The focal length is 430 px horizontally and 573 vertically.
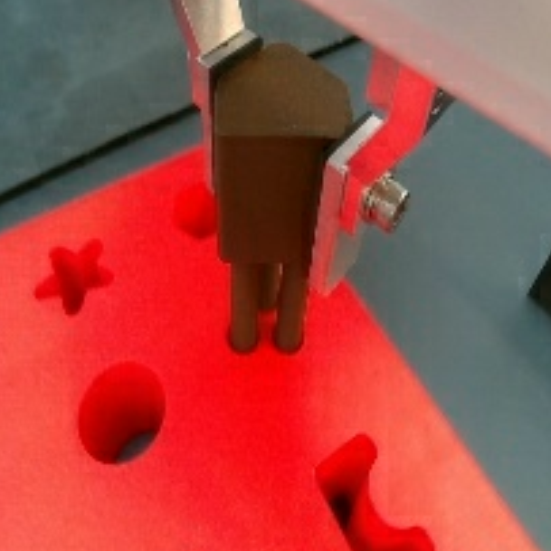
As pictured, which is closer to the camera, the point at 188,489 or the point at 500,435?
the point at 188,489

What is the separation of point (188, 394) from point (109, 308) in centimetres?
5.3

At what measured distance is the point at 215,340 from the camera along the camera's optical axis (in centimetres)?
18.9

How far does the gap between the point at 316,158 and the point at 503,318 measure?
0.20m

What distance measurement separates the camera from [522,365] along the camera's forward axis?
9.91 inches

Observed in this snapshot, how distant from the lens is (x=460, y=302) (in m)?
0.27

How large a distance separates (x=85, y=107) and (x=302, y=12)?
204mm

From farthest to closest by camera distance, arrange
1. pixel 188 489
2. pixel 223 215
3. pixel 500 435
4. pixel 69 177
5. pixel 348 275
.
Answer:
pixel 69 177 → pixel 348 275 → pixel 500 435 → pixel 188 489 → pixel 223 215

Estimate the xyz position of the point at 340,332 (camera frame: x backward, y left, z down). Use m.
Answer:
(-0.195, -0.029, 0.020)

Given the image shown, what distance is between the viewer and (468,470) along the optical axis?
164 millimetres

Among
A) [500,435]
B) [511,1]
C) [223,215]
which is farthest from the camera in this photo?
[500,435]

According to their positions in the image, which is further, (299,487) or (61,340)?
(61,340)

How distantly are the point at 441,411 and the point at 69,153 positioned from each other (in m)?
0.29

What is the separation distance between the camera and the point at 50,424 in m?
0.17

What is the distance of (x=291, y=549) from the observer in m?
0.15

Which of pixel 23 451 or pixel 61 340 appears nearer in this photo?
pixel 23 451

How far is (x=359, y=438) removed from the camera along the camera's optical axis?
0.561 feet

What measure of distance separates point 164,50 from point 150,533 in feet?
0.95

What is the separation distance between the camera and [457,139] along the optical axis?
36.3cm

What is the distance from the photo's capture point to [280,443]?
166mm

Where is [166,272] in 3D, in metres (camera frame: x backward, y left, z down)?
(-0.208, 0.054, -0.001)

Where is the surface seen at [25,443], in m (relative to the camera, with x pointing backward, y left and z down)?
(-0.160, 0.099, 0.050)

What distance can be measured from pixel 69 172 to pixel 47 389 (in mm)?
185
